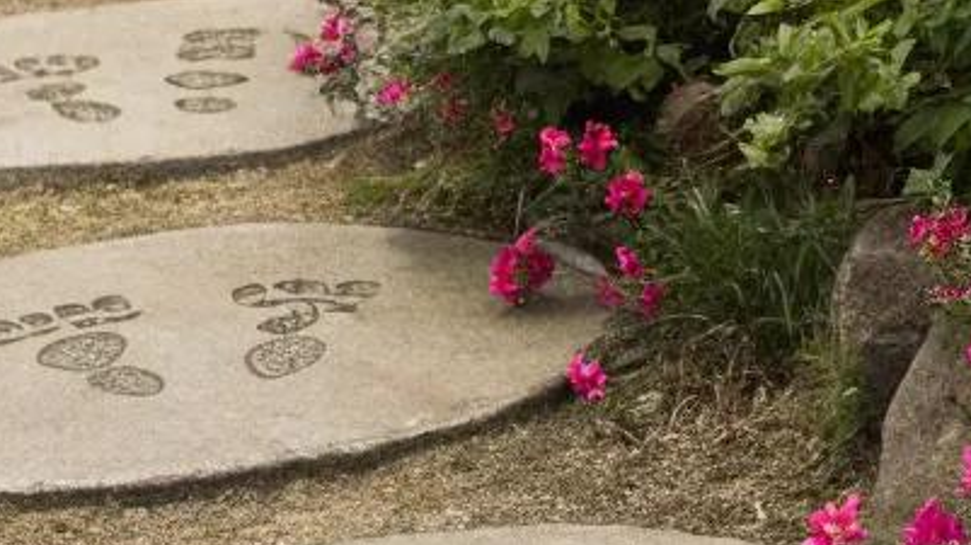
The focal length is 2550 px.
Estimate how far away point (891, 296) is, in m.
2.314
